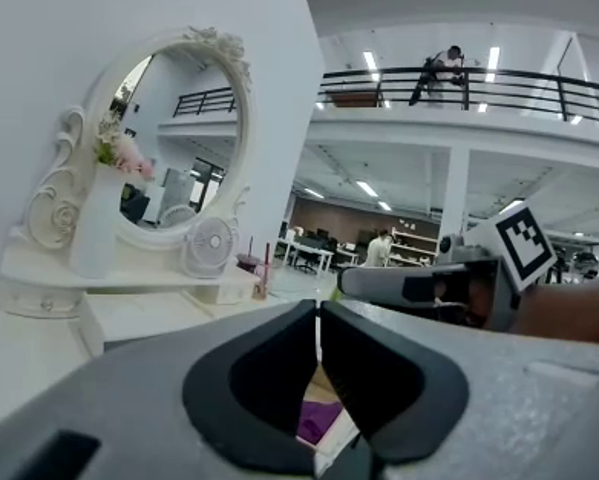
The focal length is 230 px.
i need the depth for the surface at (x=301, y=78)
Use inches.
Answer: 38.4 in
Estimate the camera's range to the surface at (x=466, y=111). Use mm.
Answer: 2185 mm
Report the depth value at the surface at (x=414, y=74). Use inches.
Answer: 112.6 in
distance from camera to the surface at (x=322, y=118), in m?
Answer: 3.202 m
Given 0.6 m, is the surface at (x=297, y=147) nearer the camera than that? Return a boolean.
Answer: false
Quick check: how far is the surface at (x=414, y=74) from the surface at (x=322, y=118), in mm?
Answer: 1758 mm
